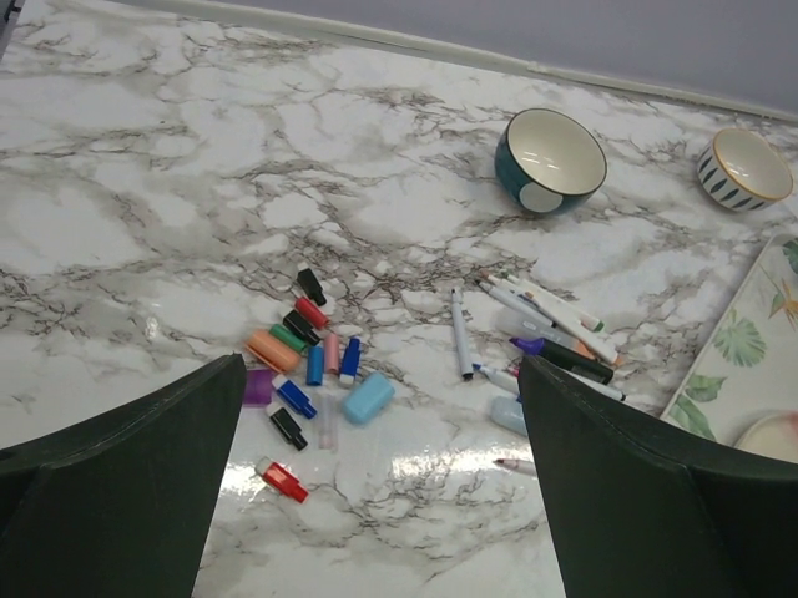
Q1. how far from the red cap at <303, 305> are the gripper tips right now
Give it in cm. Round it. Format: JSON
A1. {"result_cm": 27}

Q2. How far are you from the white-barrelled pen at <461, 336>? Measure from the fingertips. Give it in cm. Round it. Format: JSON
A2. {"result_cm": 29}

